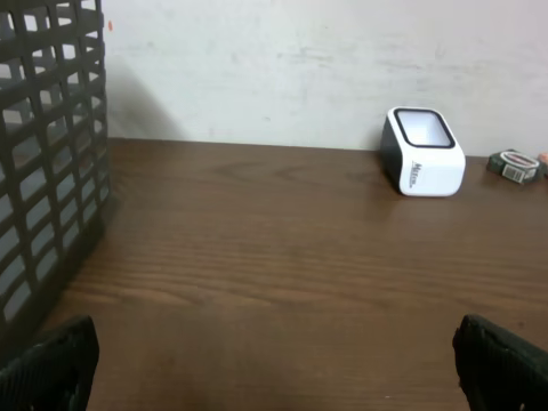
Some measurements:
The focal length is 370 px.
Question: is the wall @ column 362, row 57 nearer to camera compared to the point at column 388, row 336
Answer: no

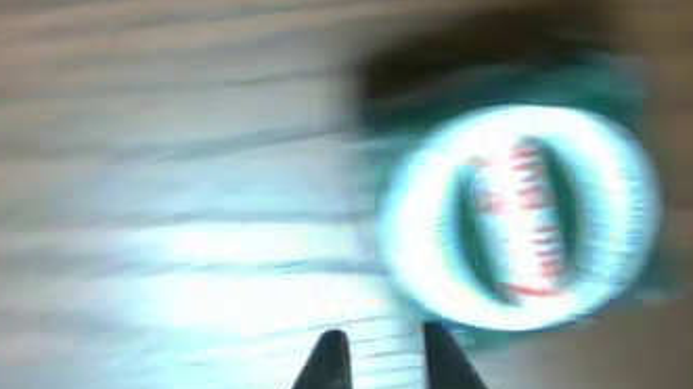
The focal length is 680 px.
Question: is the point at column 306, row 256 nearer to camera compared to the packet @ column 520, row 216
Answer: no

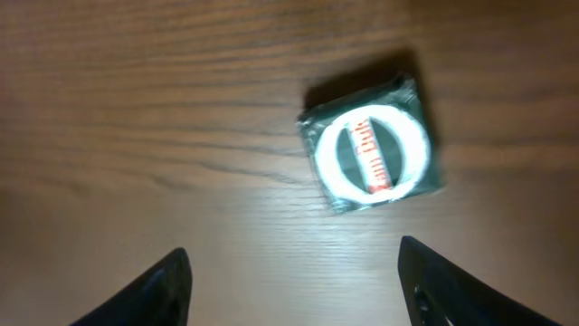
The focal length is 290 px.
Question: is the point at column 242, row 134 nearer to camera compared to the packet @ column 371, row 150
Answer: no

